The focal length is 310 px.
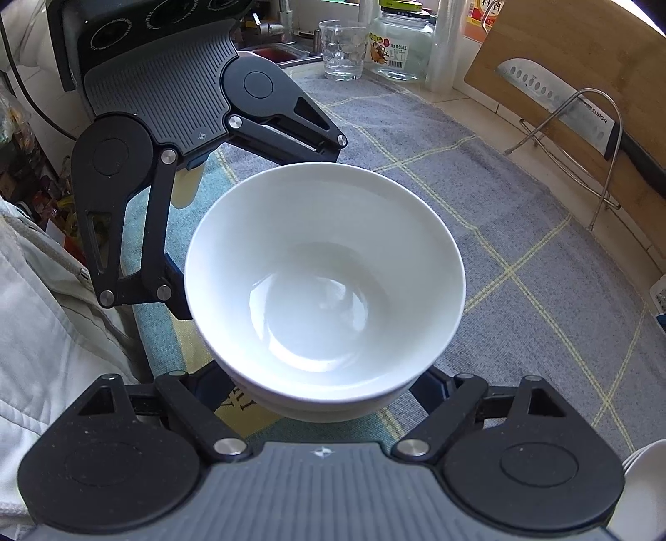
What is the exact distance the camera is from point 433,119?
13.59 inches

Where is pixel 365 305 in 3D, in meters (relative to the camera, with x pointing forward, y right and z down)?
(0.140, 0.020, 0.009)

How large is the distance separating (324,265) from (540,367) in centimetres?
17.9

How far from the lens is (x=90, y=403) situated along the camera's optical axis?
65mm

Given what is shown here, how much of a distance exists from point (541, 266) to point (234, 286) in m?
0.256

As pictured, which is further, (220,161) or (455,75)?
(455,75)

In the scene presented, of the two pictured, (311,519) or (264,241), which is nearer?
(311,519)

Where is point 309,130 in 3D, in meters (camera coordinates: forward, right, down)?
(0.163, -0.007, -0.089)

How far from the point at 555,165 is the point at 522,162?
0.073 meters

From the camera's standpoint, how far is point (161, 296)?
0.418ft

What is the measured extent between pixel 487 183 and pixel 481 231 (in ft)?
0.255

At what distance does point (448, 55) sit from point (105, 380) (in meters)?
0.545

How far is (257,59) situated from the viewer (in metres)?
0.136

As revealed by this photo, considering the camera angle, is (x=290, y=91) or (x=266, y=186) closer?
(x=266, y=186)

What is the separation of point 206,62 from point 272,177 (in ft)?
0.255

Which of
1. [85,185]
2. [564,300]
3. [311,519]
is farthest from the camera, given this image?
[564,300]

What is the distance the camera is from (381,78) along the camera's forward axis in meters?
0.426

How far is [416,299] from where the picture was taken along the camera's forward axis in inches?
4.81

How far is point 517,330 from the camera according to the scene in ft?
0.647

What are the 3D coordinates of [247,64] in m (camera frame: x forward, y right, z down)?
(0.133, -0.041, -0.120)

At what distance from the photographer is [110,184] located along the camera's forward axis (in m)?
0.107

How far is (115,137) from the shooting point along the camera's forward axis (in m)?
0.104

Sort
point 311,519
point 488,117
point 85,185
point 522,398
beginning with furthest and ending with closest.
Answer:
point 488,117
point 85,185
point 522,398
point 311,519
